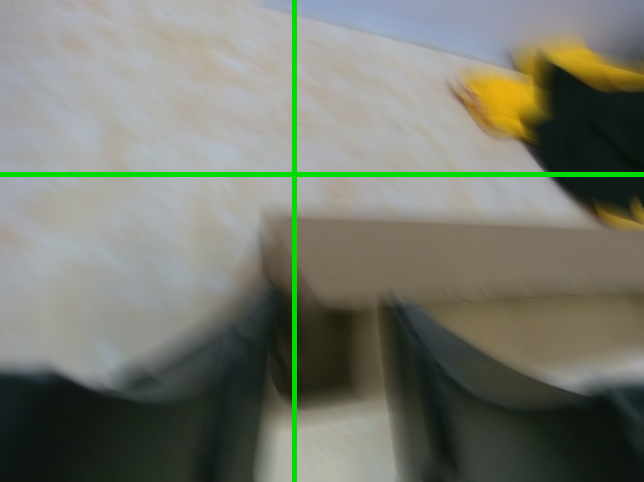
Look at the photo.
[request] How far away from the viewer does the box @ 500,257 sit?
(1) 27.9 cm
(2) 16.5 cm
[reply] (2) 16.5 cm
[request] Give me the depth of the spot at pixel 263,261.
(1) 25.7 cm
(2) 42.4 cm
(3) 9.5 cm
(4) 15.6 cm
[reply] (4) 15.6 cm
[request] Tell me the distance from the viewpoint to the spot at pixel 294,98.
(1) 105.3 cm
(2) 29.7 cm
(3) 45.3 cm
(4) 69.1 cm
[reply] (3) 45.3 cm
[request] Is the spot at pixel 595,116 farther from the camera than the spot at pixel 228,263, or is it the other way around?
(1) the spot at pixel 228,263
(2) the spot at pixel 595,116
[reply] (2) the spot at pixel 595,116
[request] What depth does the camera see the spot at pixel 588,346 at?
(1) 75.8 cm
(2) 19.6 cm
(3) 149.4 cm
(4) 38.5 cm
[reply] (2) 19.6 cm
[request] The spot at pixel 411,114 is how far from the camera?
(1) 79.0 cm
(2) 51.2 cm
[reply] (2) 51.2 cm
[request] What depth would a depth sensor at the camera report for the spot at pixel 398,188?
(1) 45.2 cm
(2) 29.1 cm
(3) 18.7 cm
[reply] (1) 45.2 cm
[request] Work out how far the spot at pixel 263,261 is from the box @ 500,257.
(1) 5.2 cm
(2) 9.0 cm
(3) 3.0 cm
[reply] (2) 9.0 cm
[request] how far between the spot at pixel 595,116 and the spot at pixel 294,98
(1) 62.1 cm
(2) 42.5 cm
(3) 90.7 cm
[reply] (2) 42.5 cm
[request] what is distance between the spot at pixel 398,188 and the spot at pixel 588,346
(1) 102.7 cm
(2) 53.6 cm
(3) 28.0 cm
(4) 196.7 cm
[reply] (3) 28.0 cm
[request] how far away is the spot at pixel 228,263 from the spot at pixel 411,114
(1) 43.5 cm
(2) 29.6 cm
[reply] (2) 29.6 cm
